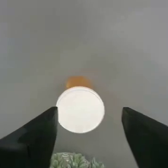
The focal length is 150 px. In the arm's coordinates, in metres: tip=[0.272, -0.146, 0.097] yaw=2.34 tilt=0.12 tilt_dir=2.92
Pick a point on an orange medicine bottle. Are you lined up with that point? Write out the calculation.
Orange medicine bottle: at (80, 109)
Spot straight below the gripper: (84, 99)
Gap right in the image ≈ -0.004 m
Gap up in the image ≈ -0.010 m
Image right, in the arm's axes = (cos(yaw), sin(yaw)) = (cos(2.34), sin(2.34)) = (-0.696, 0.718)
Image up, in the arm's axes = (-sin(yaw), cos(yaw)) = (-0.718, -0.696)
Move = gap right × image right + gap up × image up = -0.004 × (-0.696, 0.718) + (-0.010) × (-0.718, -0.696) = (0.010, 0.004) m
Target = tip + move = (0.272, -0.146) + (0.010, 0.004) = (0.282, -0.142) m
Length of the move = √(0.010² + 0.004²) = 0.011 m
Lined up (within 0.02 m)? 0.011 < 0.02, so yes
